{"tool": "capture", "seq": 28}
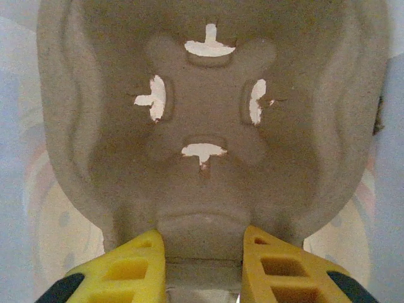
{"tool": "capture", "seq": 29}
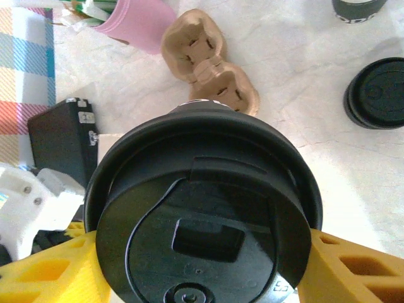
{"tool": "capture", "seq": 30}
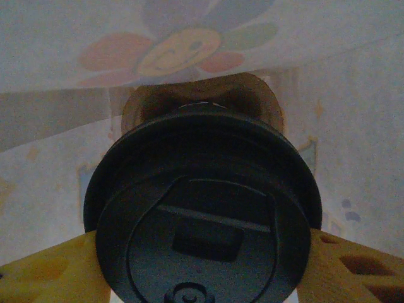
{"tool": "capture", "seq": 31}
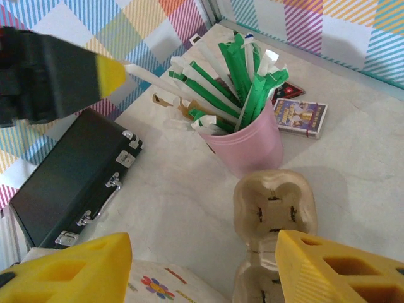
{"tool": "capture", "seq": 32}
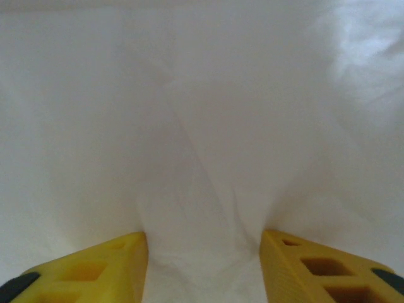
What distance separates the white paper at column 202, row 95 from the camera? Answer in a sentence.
From where the picture was taken, the white paper at column 202, row 95 is about 7.5 cm away.
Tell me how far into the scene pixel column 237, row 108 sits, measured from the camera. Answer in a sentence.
The distance from the camera to pixel column 237, row 108 is 7.6 cm.
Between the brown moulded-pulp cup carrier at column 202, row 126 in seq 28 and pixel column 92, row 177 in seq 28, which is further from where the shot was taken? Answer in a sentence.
Of pixel column 92, row 177 in seq 28 and the brown moulded-pulp cup carrier at column 202, row 126 in seq 28, the one farther from the camera is the brown moulded-pulp cup carrier at column 202, row 126 in seq 28.
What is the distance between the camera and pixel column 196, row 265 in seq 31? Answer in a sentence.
Seen from the camera, pixel column 196, row 265 in seq 31 lies at a depth of 40.4 cm.
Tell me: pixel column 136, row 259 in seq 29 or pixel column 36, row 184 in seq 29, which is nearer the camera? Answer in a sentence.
The nearer to the camera, of pixel column 136, row 259 in seq 29 and pixel column 36, row 184 in seq 29, is pixel column 136, row 259 in seq 29.
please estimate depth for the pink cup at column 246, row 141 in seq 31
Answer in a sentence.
Along the camera's viewing axis, the pink cup at column 246, row 141 in seq 31 is 31.8 cm out.
